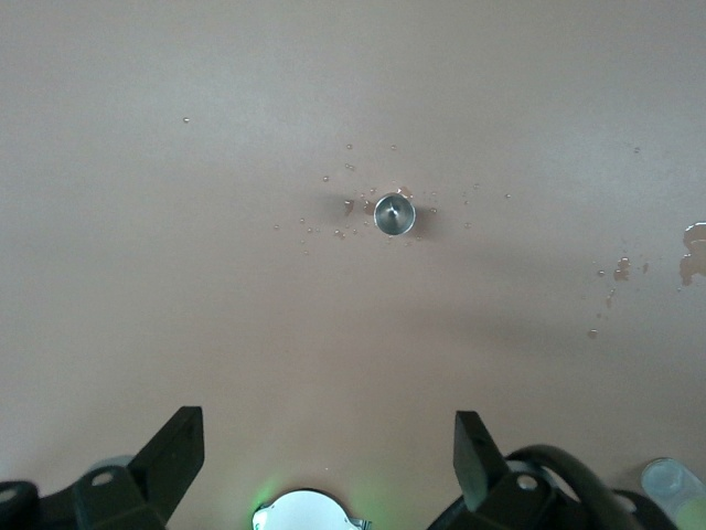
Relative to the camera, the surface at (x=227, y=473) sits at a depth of 72.8 cm.
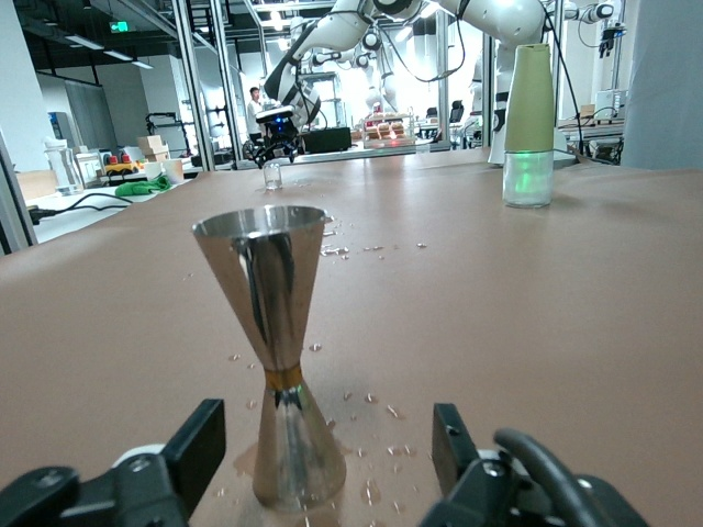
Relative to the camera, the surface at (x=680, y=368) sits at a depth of 23.8 cm.
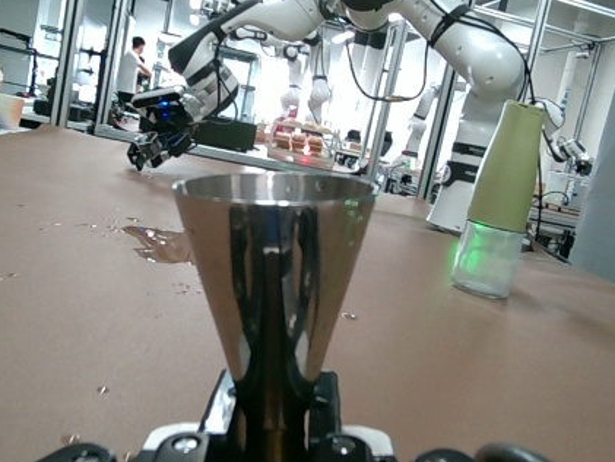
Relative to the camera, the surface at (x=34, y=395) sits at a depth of 27.1 cm.
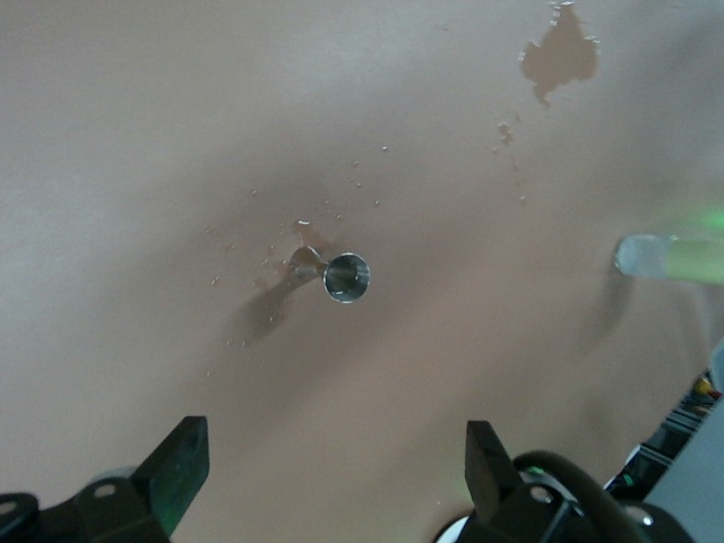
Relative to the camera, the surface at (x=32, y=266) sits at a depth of 39.8 cm.
